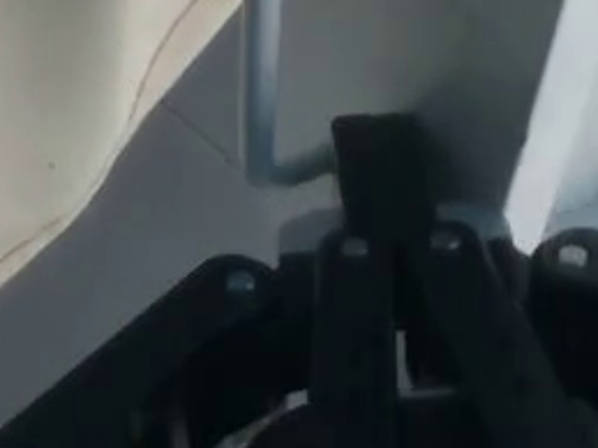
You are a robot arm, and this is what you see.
Does the spot at 146,229 sit beyond the 4 m mark from the camera?
No
how much behind the spot at 10,40 is the spot at 151,211
~0.9 m
Tell me the distance from the viewpoint to the spot at 165,51.
~0.7 m
